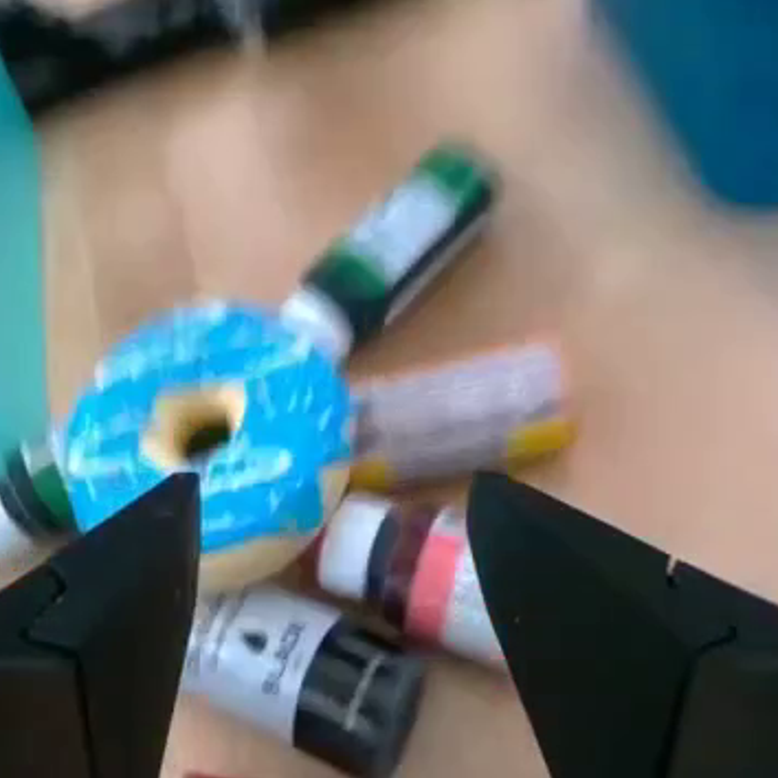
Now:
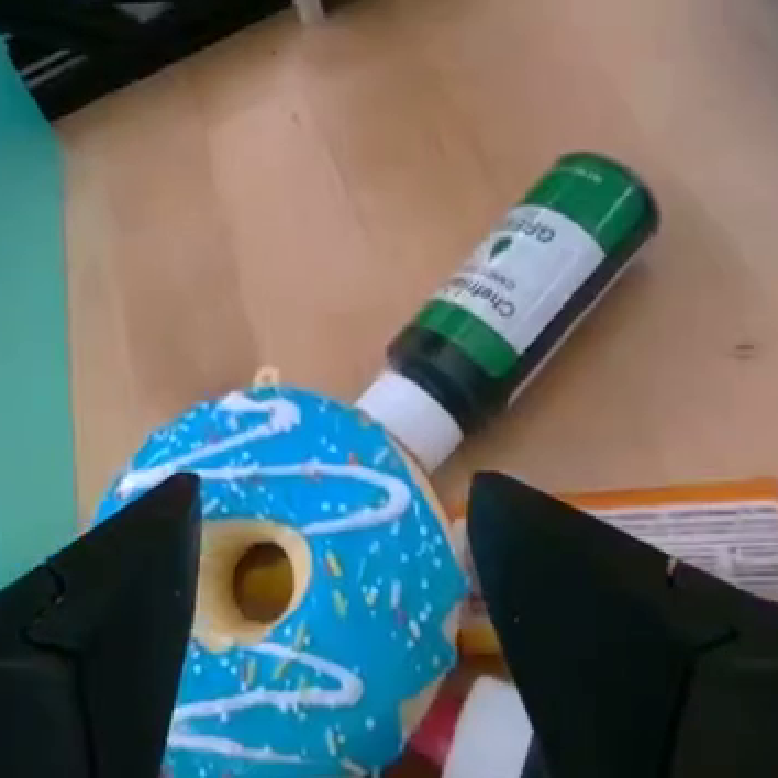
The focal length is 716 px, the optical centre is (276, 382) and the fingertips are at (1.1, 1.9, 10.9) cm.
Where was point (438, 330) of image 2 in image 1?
[337, 267]
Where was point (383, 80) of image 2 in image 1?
[312, 92]
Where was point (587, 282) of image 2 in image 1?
[444, 237]
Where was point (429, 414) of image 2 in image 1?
[330, 326]
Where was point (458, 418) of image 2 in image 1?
[351, 333]
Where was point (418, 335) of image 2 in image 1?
[324, 275]
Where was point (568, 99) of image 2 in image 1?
[450, 116]
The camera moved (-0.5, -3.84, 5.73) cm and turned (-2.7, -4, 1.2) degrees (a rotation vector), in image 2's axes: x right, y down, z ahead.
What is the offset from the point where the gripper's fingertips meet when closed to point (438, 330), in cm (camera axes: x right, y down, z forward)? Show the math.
Same point in image 1: (337, 267)
Lens distortion: small
Corrected for the turn = (337, 267) rotated by (2.7, 4, -1.2) degrees = (386, 229)
Parallax in y = 229 - 330 = -101 px
Pixels from centre = 229 - 382 = -153 px
Depth = (focal length * move down - pixels from centre * move ahead) / parallax = (716 * (-3.84) - (-153) * 5.73) / (-101) = (-2749.44 - (-876.69)) / (-101) = -1872.75 / (-101) = 18.5 cm
Right of the camera = (x - centre x) * depth / focal length = (438 - 276) * 18.5 / 716 = 4.2 cm
Down from the camera = (y - centre y) * depth / focal length = (330 - 382) * 18.5 / 716 = -1.3 cm
Offset = (right, down, depth) - fingertips = (4.2, -1.3, 18.5) - (1.1, 1.9, 10.9) = (3.1, -3.2, 7.6) cm
Between the fingers? no
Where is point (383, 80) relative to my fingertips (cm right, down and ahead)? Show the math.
Same point in image 1: (312, 92)
Lens distortion: small
Corrected for the turn = (312, 92) rotated by (2.7, 4, -1.2) degrees = (357, 49)
Parallax in y = 49 - 80 = -31 px
Pixels from centre = 49 - 382 = -333 px
Depth = (focal length * move down - pixels from centre * move ahead) / parallax = (716 * (-3.84) - (-333) * 5.73) / (-31) = (-2749.44 - (-1908.09)) / (-31) = -841.35 / (-31) = 27.1 cm
Right of the camera = (x - centre x) * depth / focal length = (383 - 276) * 27.1 / 716 = 4.0 cm
Down from the camera = (y - centre y) * depth / focal length = (80 - 382) * 27.1 / 716 = -11.4 cm
Offset = (right, down, depth) - fingertips = (4.0, -11.4, 27.1) - (1.1, 1.9, 10.9) = (2.9, -13.3, 16.2) cm
Between the fingers? no
